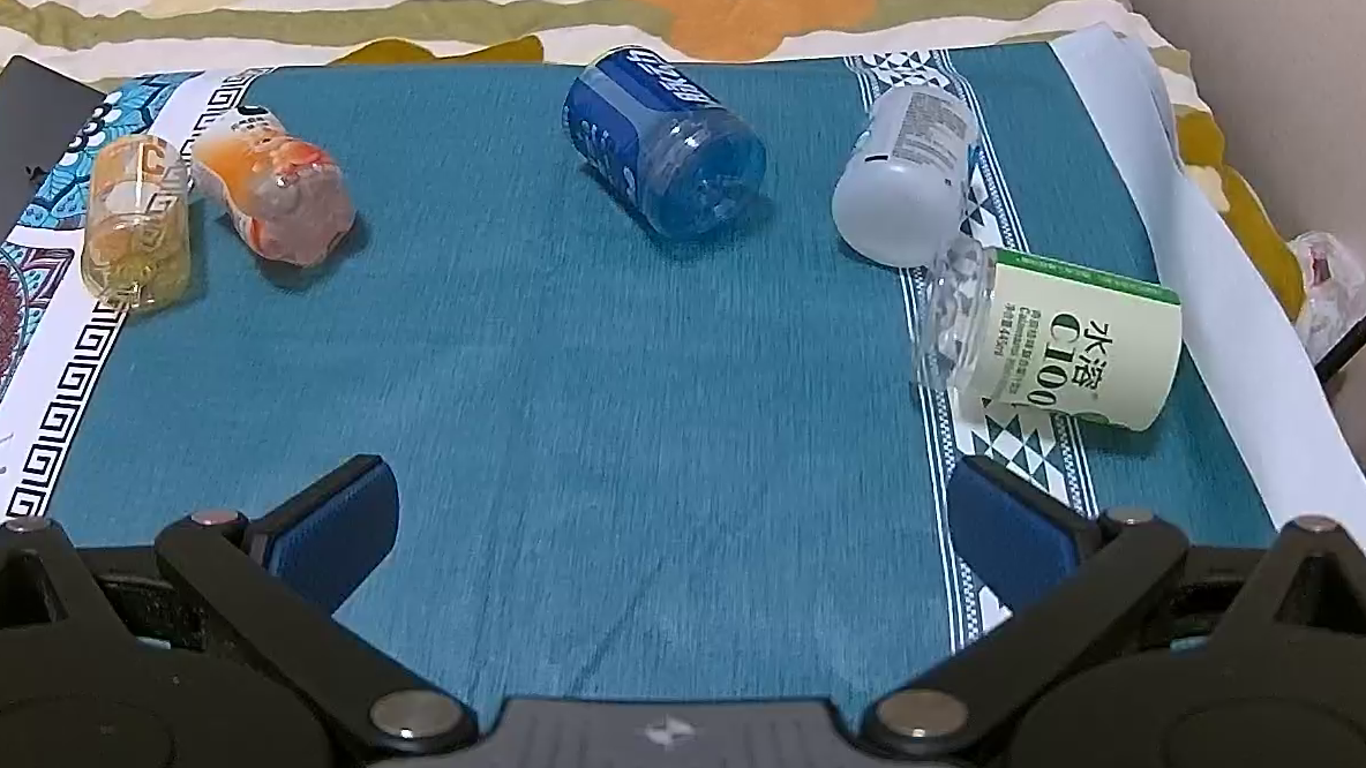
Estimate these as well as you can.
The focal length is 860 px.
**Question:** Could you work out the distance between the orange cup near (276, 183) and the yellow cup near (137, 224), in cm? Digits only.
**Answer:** 8.0

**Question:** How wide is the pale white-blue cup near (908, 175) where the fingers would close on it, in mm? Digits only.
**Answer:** 56

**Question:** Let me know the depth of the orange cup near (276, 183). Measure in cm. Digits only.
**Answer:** 37.3

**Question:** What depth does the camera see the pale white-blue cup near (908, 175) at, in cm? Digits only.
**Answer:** 36.6

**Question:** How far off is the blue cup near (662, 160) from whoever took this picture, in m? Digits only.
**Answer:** 0.382

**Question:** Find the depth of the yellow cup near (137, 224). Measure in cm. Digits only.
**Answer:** 36.7

